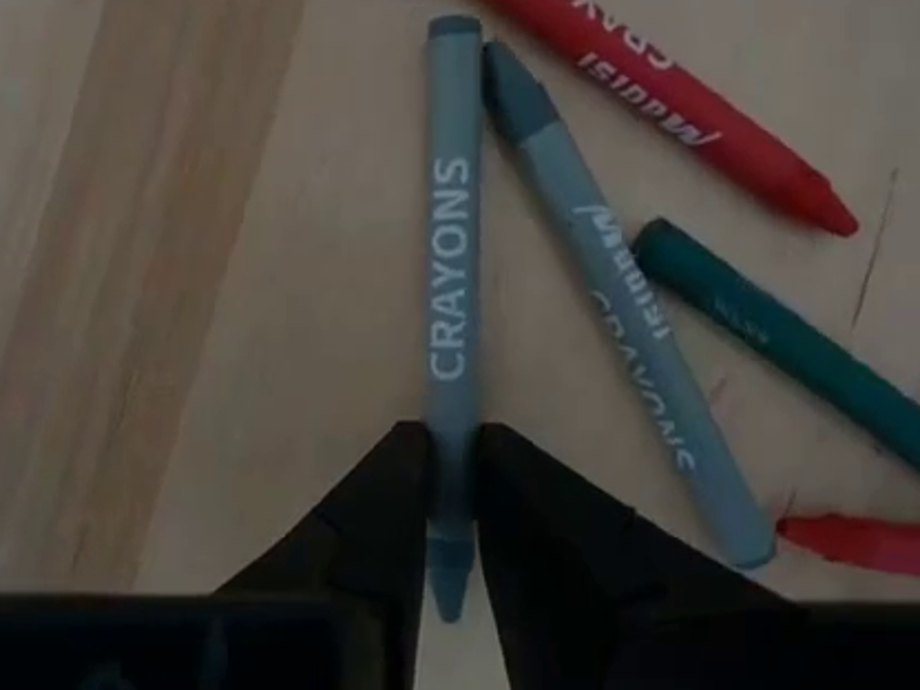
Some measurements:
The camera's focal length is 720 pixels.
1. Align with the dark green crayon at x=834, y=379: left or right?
right
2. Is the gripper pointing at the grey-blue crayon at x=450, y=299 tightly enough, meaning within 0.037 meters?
yes
